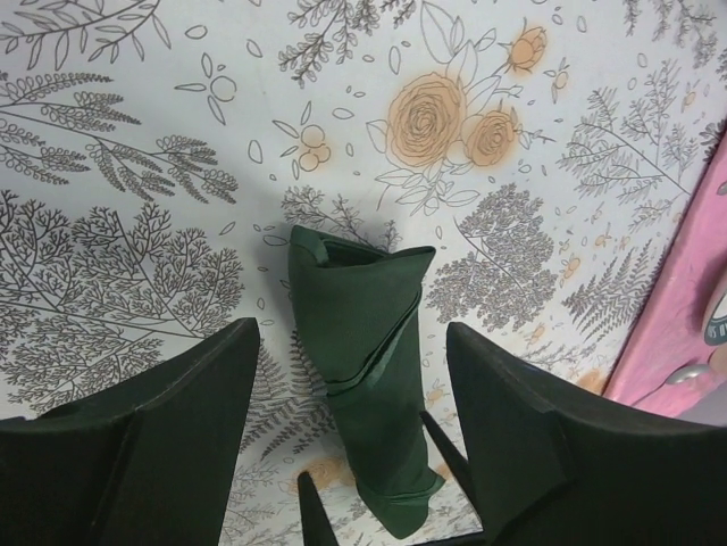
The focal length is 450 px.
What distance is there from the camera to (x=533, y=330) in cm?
33.0

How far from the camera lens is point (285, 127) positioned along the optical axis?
0.530 ft

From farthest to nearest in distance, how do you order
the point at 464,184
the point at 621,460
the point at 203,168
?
the point at 464,184
the point at 203,168
the point at 621,460

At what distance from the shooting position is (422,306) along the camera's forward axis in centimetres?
25.3

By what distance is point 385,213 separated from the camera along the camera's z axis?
205mm

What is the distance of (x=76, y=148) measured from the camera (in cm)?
13.5

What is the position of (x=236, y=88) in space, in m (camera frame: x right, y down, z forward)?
(-0.039, -0.062, 0.146)

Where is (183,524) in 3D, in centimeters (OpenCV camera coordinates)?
(-3.4, 4.9, 8.8)

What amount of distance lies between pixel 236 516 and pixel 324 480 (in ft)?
0.202

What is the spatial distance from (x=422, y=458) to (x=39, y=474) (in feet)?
0.895

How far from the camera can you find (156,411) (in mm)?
76

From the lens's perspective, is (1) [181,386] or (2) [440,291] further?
(2) [440,291]

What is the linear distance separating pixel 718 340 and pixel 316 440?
18.55 inches

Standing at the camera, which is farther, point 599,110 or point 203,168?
point 599,110

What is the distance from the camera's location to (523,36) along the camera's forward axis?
18.6cm

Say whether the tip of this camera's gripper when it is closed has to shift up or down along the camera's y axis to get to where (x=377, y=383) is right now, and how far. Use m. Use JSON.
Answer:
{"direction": "down", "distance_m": 0.035}

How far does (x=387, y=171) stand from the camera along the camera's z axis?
0.631ft

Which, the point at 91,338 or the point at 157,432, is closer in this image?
the point at 157,432

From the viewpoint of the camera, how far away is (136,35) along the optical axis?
0.127 m

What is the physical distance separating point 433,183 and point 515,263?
9.6 centimetres

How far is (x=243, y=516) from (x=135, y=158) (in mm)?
243

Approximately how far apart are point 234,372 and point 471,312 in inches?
7.45

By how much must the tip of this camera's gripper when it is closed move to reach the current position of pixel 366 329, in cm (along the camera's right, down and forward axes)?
(0.7, 0.5, 4.6)

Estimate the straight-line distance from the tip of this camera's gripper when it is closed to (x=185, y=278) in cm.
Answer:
7.3

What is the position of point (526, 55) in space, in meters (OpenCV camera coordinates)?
(0.075, -0.097, 0.192)

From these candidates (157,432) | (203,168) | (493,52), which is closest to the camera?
(157,432)

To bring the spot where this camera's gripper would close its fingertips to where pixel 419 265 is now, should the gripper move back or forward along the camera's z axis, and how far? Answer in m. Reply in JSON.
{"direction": "forward", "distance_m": 0.040}
